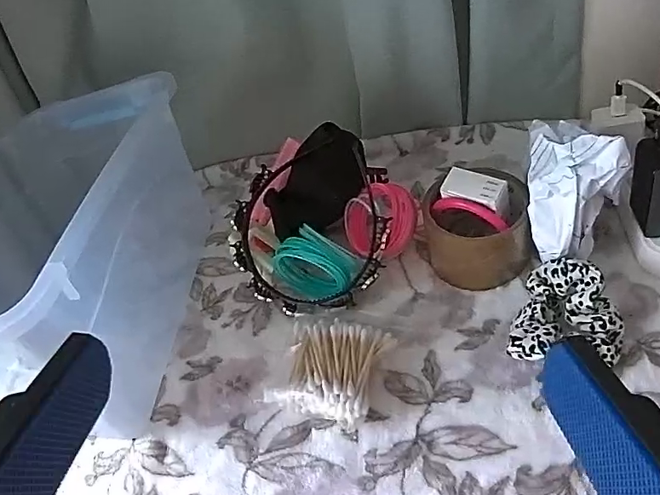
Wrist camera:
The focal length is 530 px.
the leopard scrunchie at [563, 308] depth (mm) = 314
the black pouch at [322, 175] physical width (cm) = 6.2
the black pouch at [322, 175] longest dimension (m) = 0.106
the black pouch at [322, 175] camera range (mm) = 424
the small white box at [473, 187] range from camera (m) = 0.376
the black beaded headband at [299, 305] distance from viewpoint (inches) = 16.3
